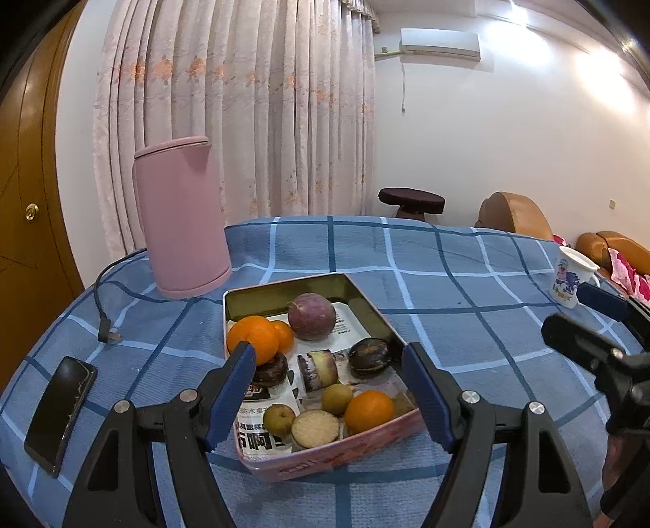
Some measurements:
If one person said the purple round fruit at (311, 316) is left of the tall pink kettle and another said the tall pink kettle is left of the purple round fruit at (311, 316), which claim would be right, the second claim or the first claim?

the second claim

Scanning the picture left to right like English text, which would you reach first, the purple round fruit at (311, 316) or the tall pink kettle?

the tall pink kettle

